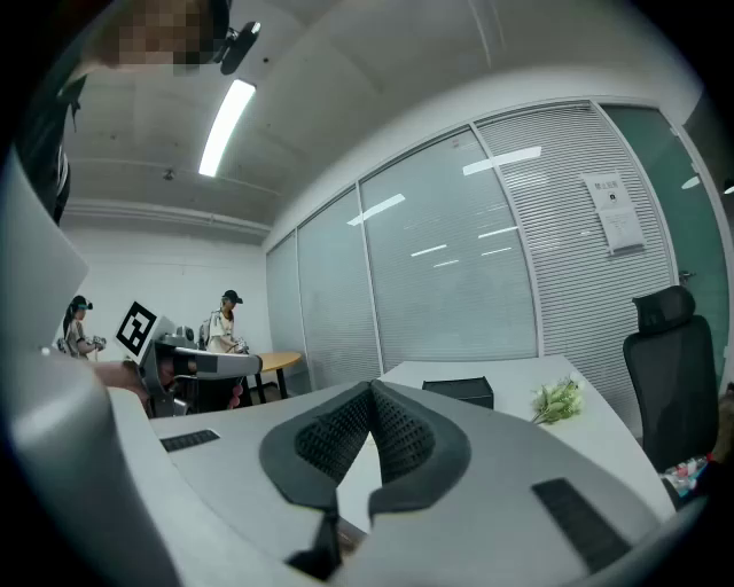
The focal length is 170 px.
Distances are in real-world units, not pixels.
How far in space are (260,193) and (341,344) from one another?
9.587 feet

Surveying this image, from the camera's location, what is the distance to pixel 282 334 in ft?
7.999

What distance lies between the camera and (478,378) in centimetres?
60.4

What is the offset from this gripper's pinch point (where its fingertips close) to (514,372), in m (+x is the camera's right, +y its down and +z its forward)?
(0.731, 0.340, 0.588)

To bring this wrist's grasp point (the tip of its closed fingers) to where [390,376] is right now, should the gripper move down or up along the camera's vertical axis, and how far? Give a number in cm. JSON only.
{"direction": "down", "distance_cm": 44.1}

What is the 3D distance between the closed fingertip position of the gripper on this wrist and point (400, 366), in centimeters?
116.4

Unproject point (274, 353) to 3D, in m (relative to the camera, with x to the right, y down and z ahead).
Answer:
(-1.268, 0.774, 2.046)

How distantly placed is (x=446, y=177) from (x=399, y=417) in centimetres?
154.1

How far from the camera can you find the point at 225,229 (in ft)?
7.957

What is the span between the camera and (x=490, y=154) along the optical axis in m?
0.926

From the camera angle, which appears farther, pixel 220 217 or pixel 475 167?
pixel 220 217

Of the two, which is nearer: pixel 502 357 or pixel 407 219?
pixel 502 357

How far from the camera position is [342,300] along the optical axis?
5.588 ft

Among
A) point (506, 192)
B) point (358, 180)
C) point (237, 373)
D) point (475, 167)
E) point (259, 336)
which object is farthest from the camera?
point (259, 336)

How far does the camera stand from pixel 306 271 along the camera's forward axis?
208.1cm

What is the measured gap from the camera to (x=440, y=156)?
1149 millimetres

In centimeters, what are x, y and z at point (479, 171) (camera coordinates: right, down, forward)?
(78.9, -90.0, 99.0)

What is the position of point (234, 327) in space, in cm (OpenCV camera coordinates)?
(-215.8, 51.5, 230.7)

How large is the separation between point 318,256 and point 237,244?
1908mm

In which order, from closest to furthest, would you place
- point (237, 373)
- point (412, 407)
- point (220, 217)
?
point (412, 407) → point (237, 373) → point (220, 217)

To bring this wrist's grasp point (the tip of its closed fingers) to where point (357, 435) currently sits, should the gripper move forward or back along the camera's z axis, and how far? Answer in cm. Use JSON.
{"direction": "back", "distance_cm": 2.1}

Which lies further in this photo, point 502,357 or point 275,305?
point 275,305

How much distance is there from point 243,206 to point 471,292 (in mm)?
3605

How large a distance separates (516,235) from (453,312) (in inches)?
25.83

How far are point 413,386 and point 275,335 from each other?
2.514 metres

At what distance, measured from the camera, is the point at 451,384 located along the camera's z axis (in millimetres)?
615

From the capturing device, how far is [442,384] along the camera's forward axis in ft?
2.076
